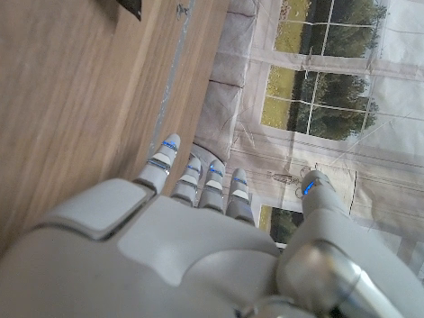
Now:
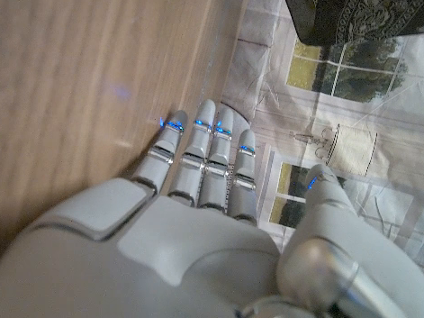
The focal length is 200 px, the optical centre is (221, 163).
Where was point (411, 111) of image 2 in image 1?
[387, 148]
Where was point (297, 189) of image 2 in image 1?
[279, 233]
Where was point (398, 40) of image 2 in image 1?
[365, 80]
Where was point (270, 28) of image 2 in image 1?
[241, 69]
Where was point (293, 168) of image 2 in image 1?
[273, 210]
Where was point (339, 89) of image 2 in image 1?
[314, 128]
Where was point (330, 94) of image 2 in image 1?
[305, 132]
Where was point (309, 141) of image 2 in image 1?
[288, 182]
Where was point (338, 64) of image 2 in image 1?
[311, 103]
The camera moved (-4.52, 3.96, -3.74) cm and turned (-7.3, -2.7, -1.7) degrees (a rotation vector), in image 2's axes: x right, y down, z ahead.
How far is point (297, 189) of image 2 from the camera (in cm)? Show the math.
Match in image 1: (279, 233)
Lens distortion: small, but non-square pixels can throw off triangulation
Depth ~ 57.4 cm
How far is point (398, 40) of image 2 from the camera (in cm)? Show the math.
Match in image 1: (365, 80)
Lens distortion: small, but non-square pixels can throw off triangulation
Depth ~ 49.0 cm
